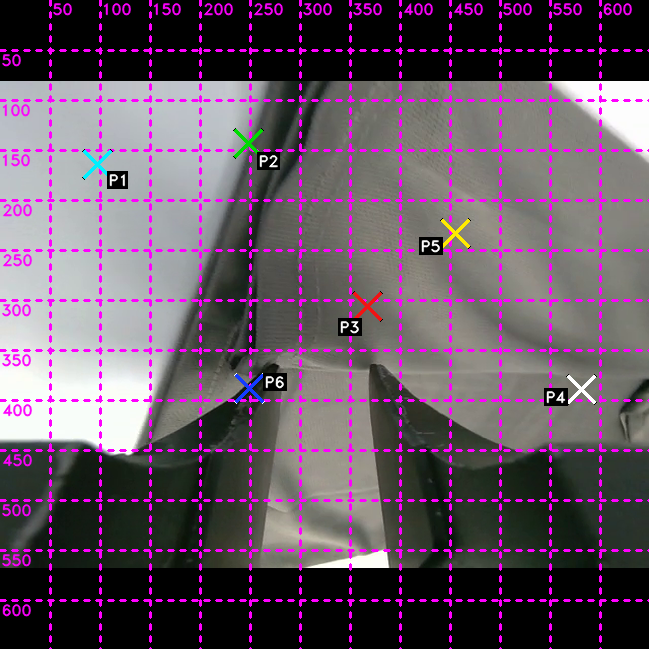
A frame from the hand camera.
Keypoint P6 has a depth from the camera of 117 mm.
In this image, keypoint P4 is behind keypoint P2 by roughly 185 mm.
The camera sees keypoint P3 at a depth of 150 mm.
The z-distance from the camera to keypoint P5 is 149 mm.
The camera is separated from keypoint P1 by 93 mm.
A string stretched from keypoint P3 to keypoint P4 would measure 228 mm.
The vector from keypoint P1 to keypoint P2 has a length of 37 mm.
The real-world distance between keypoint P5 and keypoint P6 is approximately 95 mm.
